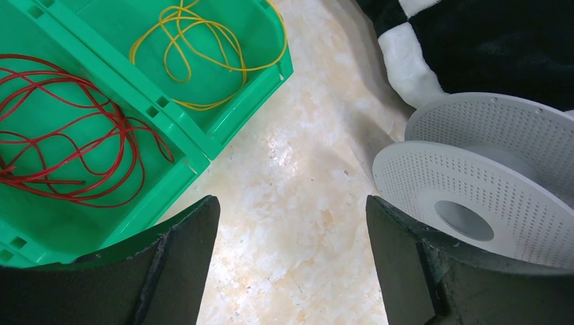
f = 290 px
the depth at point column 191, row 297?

The z-distance from the camera to point column 191, row 297 is 11.1 centimetres.

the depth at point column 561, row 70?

The z-distance from the camera to point column 561, row 70 is 24.5 centimetres.

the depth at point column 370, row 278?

The z-distance from the camera to point column 370, row 278 is 35.7 centimetres.

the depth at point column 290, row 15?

The z-distance from the camera to point column 290, row 15 is 32.5 centimetres.

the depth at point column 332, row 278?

The z-distance from the camera to point column 332, row 278 is 33.8 centimetres.

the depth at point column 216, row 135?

The z-distance from the camera to point column 216, row 135 is 25.2 centimetres.

